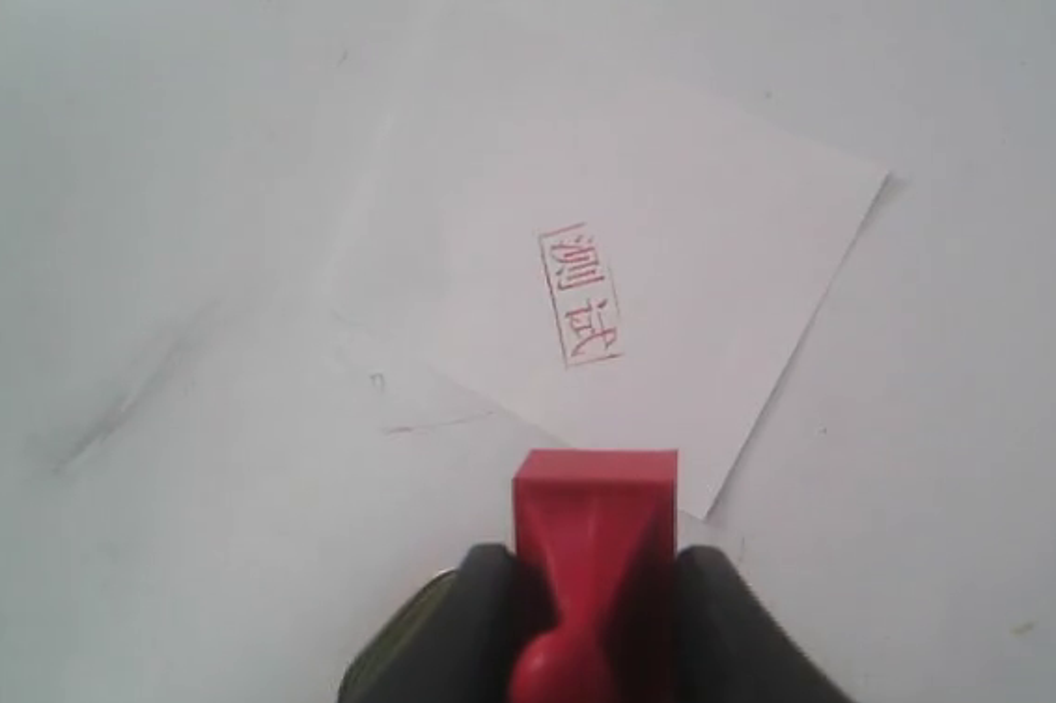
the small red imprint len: 0.041m
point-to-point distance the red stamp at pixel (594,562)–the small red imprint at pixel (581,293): 0.168m
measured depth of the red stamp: 0.108m
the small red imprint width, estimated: 0.020m
